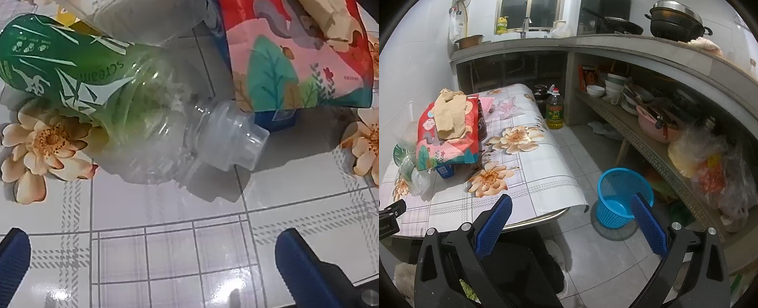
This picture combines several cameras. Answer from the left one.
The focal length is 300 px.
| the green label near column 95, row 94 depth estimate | 17.0 cm |
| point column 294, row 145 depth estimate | 21.9 cm |
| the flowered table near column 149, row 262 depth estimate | 17.0 cm |
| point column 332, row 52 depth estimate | 17.8 cm |
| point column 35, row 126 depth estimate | 22.9 cm |
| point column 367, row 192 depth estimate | 19.5 cm |
